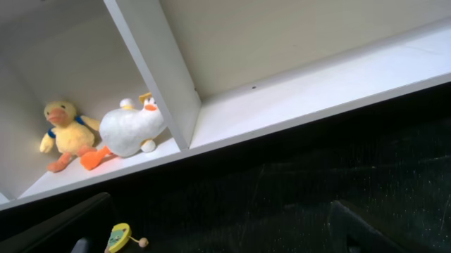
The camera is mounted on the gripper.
The side of the gripper that the yellow duck @ (x=72, y=136) is on is the left.
The remaining forward travel before the fingers are even with the yellow duck @ (x=72, y=136) is 11 inches.
